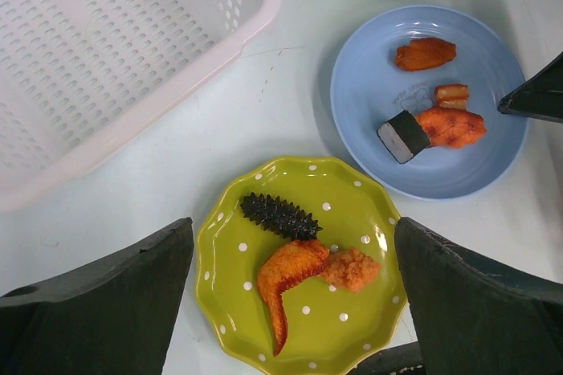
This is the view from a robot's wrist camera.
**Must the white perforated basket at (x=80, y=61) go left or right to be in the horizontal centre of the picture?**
Right.

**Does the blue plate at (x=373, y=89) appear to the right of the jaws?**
Yes.

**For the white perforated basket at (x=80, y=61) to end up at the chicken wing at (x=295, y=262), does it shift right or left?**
Right.

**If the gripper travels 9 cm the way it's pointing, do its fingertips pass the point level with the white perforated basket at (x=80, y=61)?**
No.

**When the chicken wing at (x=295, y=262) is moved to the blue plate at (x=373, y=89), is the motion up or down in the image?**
Up.

